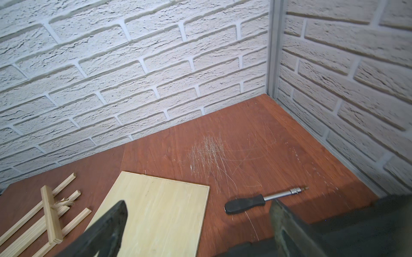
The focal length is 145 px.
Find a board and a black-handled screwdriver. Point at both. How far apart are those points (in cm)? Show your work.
Board: at (156, 211), depth: about 35.9 cm
Black-handled screwdriver: at (245, 204), depth: about 31.0 cm
Offset across the image: about 20.9 cm
Depth offset = 35.9 - 31.0 = 4.9 cm
Total distance = sqrt(offset across the image^2 + depth offset^2) = sqrt(20.9^2 + 4.9^2) = 21.5 cm
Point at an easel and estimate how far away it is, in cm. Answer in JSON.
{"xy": [50, 213], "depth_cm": 40.0}
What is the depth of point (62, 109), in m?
0.448
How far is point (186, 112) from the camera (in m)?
0.552
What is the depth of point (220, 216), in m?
0.319
